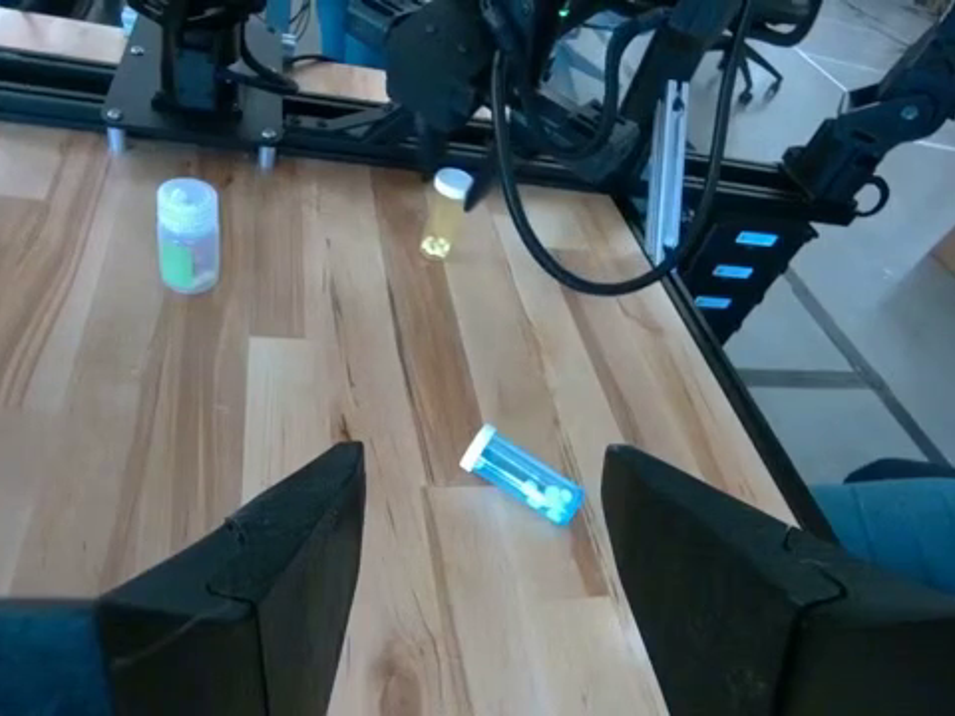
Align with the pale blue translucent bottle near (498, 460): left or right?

right

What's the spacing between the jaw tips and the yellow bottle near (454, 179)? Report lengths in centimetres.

34.6 centimetres

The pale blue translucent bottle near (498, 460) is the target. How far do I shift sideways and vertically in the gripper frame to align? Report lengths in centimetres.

2.0 centimetres right, 10.5 centimetres down

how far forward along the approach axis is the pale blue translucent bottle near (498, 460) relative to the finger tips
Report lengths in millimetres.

198 millimetres

